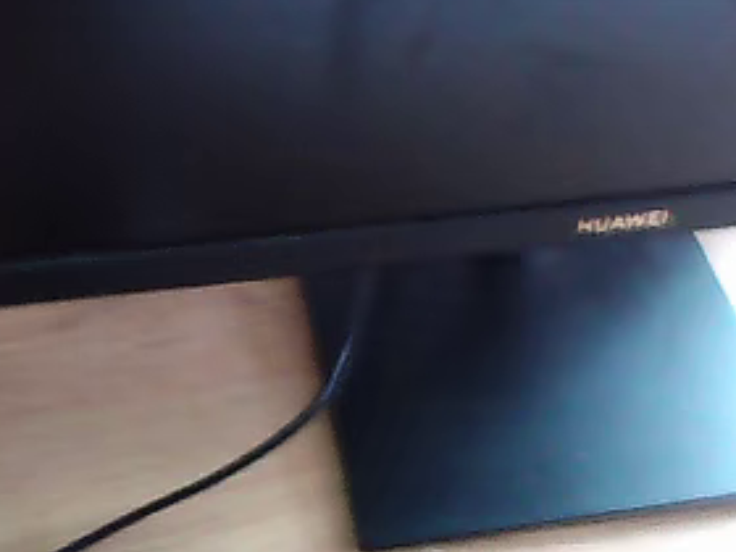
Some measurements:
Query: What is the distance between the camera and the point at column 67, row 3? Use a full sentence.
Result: In this image, the depth of the point at column 67, row 3 is roughly 0.282 metres.
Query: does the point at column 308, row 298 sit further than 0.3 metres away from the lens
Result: Yes.
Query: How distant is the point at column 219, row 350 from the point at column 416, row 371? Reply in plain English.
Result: Straight-line distance, the point at column 416, row 371 to the point at column 219, row 350: 0.085 metres.
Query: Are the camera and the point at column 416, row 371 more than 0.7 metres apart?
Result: No.
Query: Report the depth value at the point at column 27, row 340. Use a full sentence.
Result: The depth at the point at column 27, row 340 is 0.504 metres.
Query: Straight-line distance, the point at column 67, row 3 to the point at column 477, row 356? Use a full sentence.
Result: Measured point to point, the point at column 67, row 3 and the point at column 477, row 356 are 0.257 metres apart.
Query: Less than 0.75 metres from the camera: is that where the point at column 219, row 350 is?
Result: Yes.
